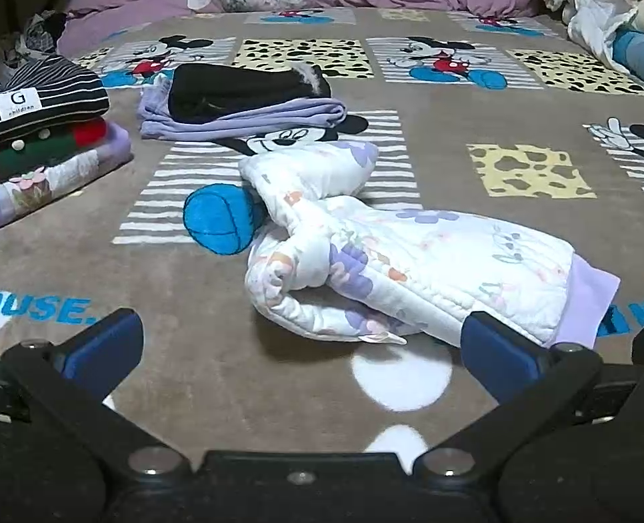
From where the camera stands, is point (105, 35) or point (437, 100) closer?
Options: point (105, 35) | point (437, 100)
point (437, 100)
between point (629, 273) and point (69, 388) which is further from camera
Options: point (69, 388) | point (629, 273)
point (629, 273)
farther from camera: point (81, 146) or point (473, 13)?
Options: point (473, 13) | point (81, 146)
point (473, 13)
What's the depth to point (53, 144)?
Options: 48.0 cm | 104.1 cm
48.0 cm
